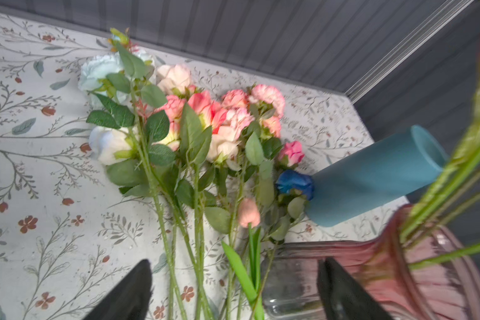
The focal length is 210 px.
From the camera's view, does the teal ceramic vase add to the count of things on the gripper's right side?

yes

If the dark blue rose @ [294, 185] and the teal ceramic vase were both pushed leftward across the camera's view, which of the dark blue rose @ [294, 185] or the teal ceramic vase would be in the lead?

the dark blue rose

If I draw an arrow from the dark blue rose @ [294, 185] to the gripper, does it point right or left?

left

